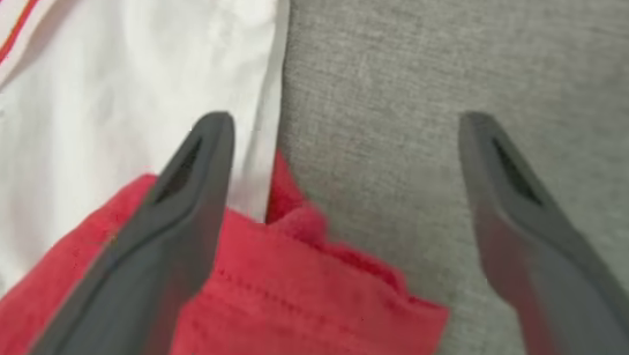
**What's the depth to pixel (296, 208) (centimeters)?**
Looking through the camera, pixel (296, 208) is about 14.4 centimeters away.

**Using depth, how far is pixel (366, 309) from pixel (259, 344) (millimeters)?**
The 3D distance between pixel (366, 309) and pixel (259, 344) comes to 25 millimeters.

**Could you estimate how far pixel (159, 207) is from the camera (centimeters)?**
Measured from the camera, pixel (159, 207) is 8.7 centimeters away.

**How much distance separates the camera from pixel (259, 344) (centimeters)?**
Relative to the camera, pixel (259, 344) sits at a depth of 13.2 centimeters.

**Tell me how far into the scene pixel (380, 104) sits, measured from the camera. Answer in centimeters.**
The camera sees pixel (380, 104) at a depth of 15.2 centimeters.

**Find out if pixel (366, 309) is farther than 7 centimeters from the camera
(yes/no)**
yes

